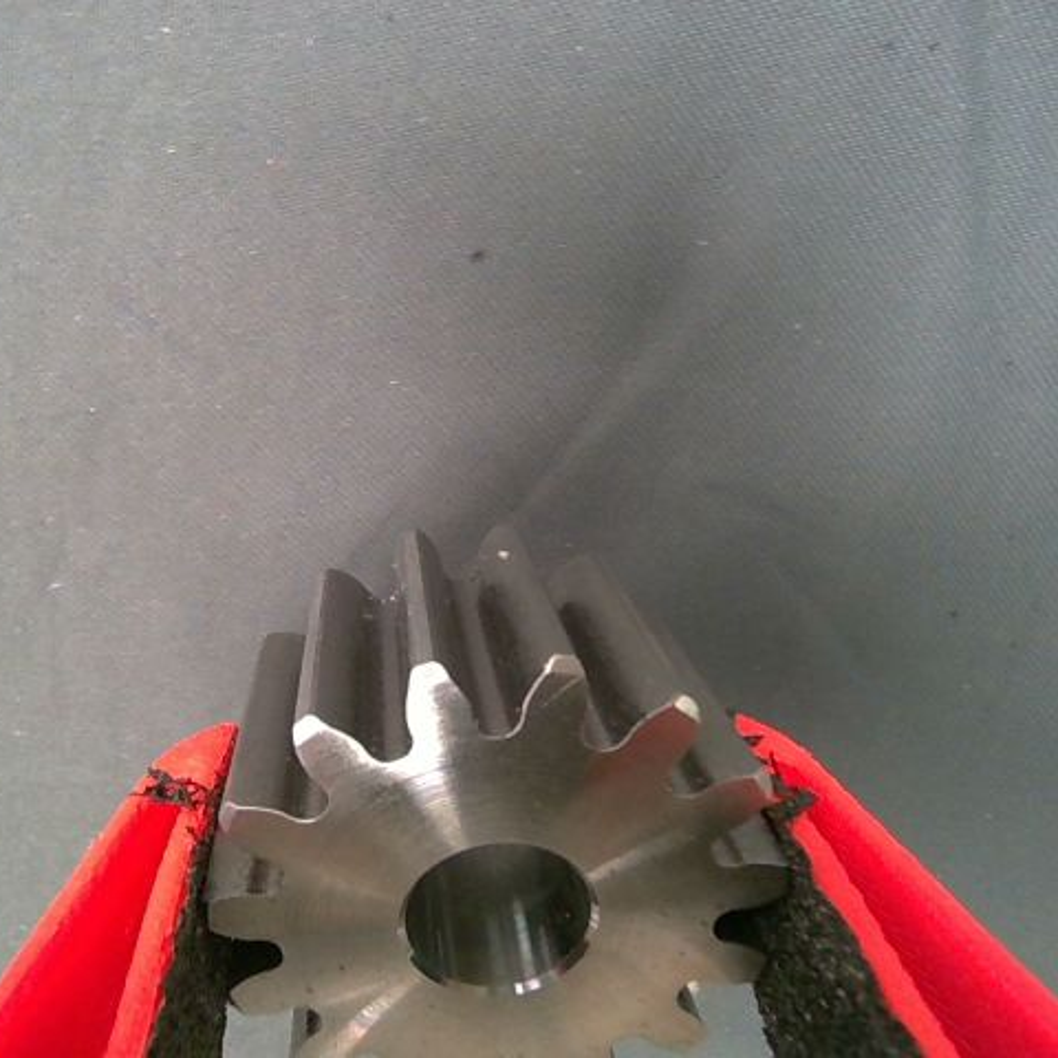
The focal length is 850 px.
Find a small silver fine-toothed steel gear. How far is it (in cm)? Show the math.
Location: (490, 825)
Opposite edges: (225, 793), (772, 793)
Size in pixels = 772 - 225 = 547 px
Actual size ~ 4.6 cm
Depth = focal length * actual size / size in pixels = 850 * 4.6 / 547 = 7.1 cm
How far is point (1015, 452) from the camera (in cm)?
14.7
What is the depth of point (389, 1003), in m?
0.075
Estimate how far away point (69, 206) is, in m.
0.126
